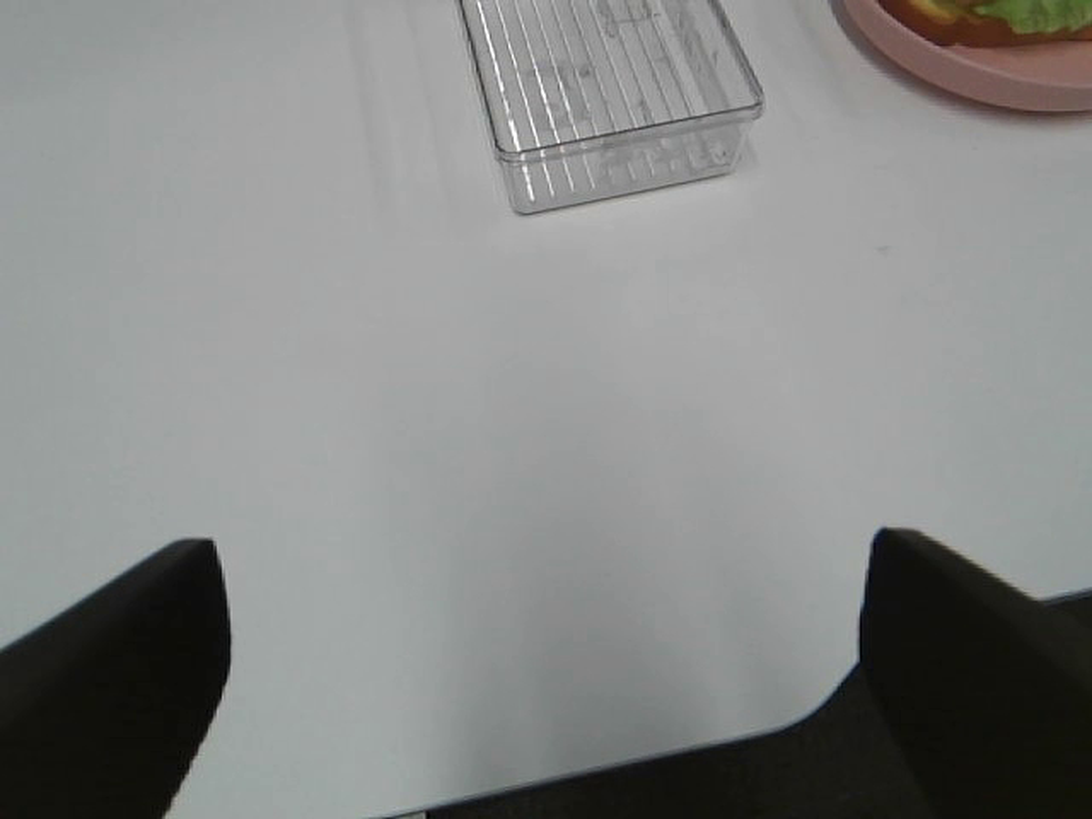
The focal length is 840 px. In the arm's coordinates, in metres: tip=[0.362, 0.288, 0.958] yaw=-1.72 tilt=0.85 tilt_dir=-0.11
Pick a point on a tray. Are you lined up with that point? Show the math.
Tray: at (616, 98)
Going straight down, the gripper lands at: (548, 732)
Gap right in the picture ≈ 0.038 m
Gap up in the picture ≈ 0.332 m
Picture right, in the arm's axes = (cos(yaw), sin(yaw)) = (cos(-1.72), sin(-1.72)) = (-0.149, -0.989)
Picture up, in the arm's axes = (-sin(yaw), cos(yaw)) = (0.989, -0.149)
Move = gap right × picture right + gap up × picture up = 0.038 × (-0.149, -0.989) + 0.332 × (0.989, -0.149) = (0.323, -0.087) m
Goal = tip + move = (0.362, 0.288) + (0.323, -0.087) = (0.685, 0.201) m
Length of the move = √(0.323² + (-0.087)²) = 0.335 m
Lined up (within 0.02 m)? 0.335 ≥ 0.02, so no
